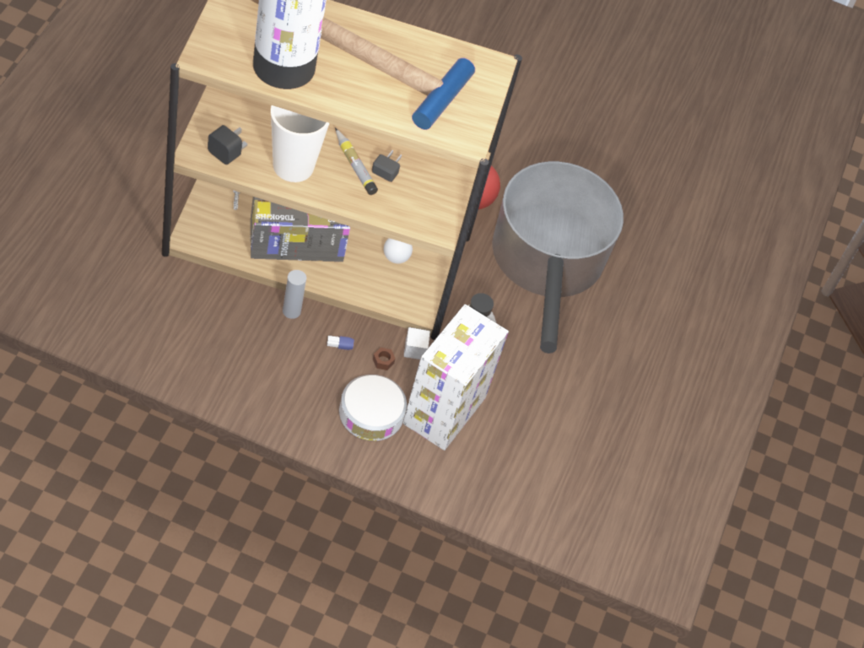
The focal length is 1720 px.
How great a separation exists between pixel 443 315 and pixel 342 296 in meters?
0.145

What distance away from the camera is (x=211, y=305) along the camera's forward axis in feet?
7.573

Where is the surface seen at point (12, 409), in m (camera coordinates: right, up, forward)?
(-0.747, -0.153, 3.058)

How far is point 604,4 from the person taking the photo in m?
2.756

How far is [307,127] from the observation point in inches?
86.25

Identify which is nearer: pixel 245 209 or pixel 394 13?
pixel 245 209

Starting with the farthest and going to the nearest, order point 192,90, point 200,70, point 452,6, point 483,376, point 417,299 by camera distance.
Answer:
point 452,6
point 192,90
point 417,299
point 483,376
point 200,70

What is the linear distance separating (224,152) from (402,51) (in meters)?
0.264

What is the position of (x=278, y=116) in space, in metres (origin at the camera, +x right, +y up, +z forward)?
(-0.194, 0.261, 2.158)

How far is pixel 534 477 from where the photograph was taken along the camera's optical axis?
7.335 ft

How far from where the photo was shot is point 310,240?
2.316 metres

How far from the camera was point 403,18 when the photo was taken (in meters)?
2.668

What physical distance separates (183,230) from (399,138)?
44.4cm

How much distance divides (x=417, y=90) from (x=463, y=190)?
200mm

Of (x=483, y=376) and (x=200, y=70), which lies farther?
(x=483, y=376)

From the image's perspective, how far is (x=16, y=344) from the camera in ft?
7.355

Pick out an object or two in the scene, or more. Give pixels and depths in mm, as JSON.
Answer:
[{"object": "box", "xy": [454, 376], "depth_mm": 2110}, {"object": "ball", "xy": [396, 251], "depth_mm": 2347}]

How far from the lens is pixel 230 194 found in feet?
7.872
